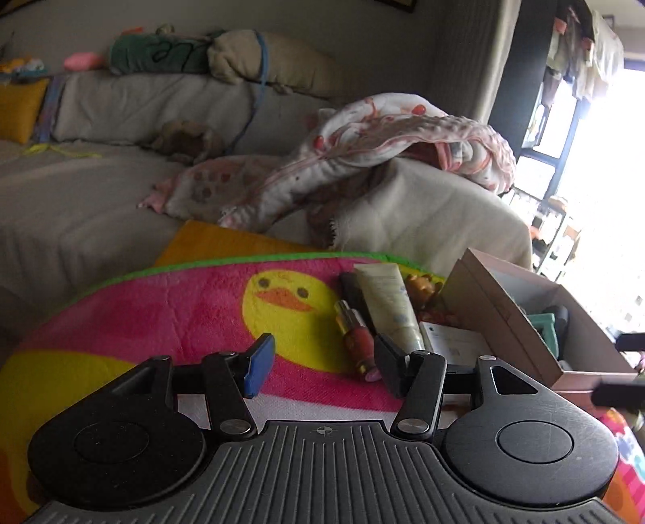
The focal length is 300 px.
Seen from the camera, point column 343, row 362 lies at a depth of 20.9 centimetres.
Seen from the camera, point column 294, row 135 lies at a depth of 88.7 centimetres.
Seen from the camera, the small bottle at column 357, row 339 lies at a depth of 21.1 centimetres.
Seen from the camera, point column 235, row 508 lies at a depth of 3.8 centimetres.
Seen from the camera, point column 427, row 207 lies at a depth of 37.9 centimetres.
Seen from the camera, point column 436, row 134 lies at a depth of 36.6 centimetres.
